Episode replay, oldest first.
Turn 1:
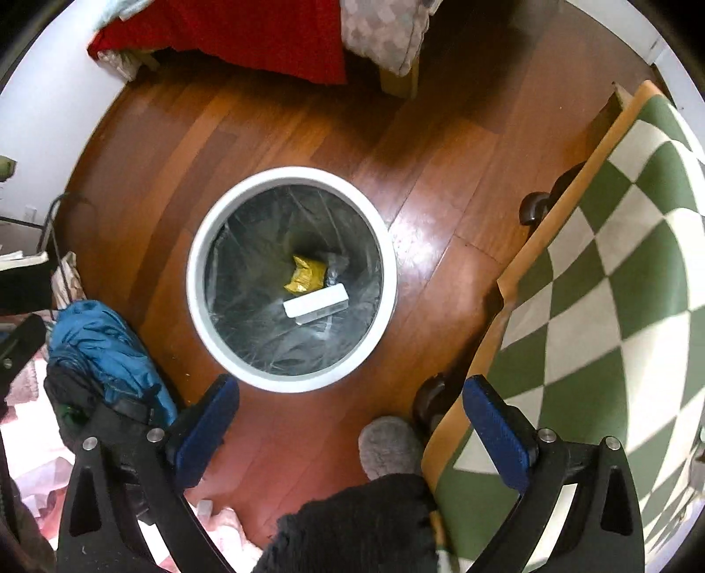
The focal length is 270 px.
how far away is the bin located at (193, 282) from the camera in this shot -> ~0.295 meters
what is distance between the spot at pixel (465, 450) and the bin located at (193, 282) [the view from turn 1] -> ~0.348 meters
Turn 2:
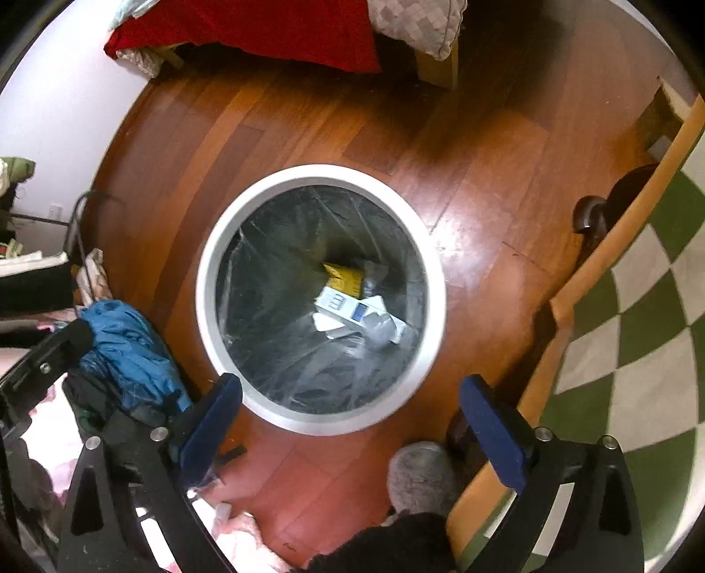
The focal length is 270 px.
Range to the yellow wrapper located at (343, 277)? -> ~0.440 meters
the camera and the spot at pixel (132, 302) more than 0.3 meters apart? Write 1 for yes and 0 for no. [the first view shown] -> 1
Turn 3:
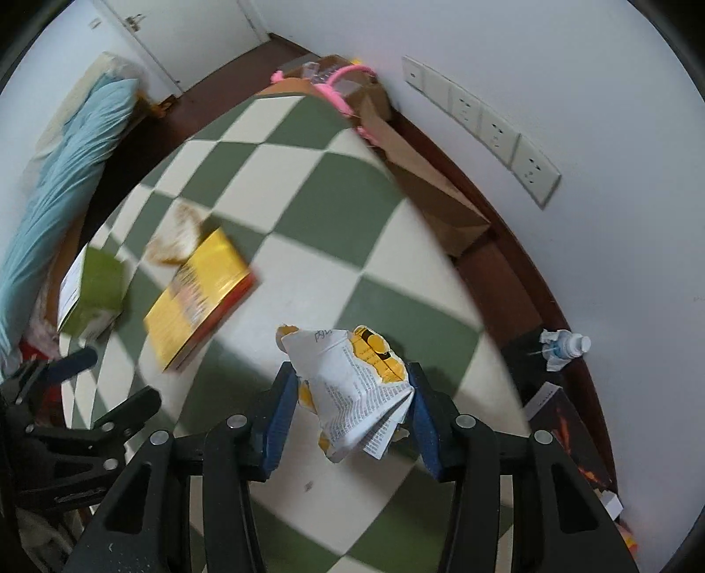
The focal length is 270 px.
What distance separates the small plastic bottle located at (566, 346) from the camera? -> ~0.367 meters
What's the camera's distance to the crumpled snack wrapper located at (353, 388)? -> ~0.112 meters
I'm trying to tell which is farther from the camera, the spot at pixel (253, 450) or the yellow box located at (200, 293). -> the yellow box located at (200, 293)
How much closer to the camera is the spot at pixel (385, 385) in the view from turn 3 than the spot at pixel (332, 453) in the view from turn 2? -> 0.397 meters
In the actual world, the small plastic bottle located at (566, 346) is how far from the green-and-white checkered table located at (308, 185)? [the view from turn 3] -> ~0.484 meters
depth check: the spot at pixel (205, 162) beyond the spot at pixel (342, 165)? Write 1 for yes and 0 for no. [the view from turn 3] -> 1
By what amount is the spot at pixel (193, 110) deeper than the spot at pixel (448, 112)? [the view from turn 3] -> ~0.792 meters
